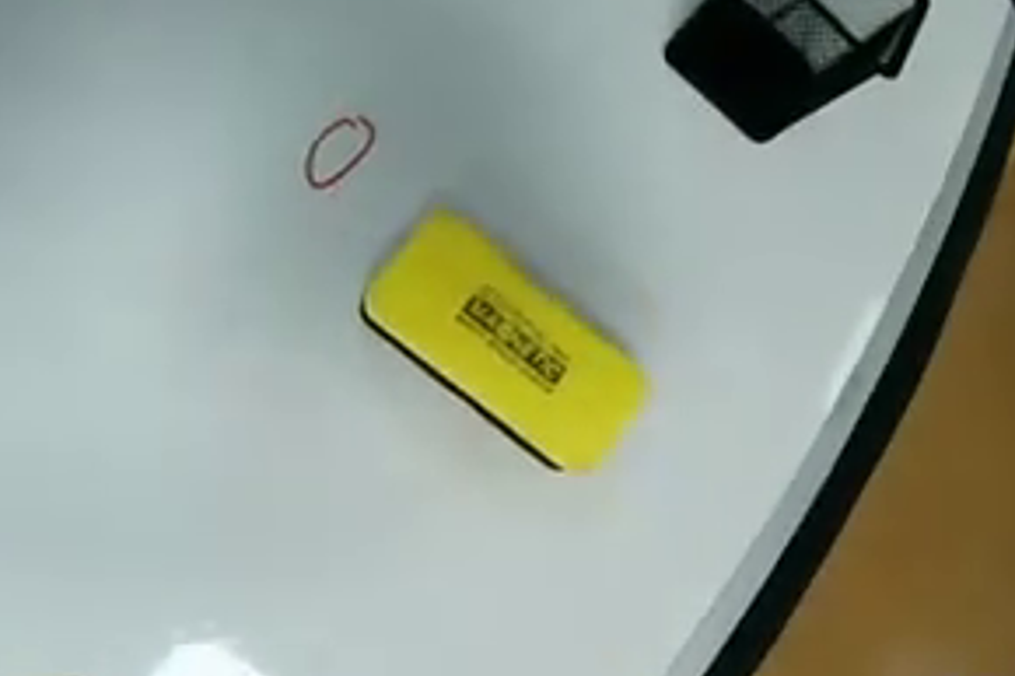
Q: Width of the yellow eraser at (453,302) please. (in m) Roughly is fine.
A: 0.05 m
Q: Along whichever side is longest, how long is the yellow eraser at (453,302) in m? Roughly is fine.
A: 0.11 m
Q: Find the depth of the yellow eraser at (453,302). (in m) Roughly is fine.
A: 0.27 m
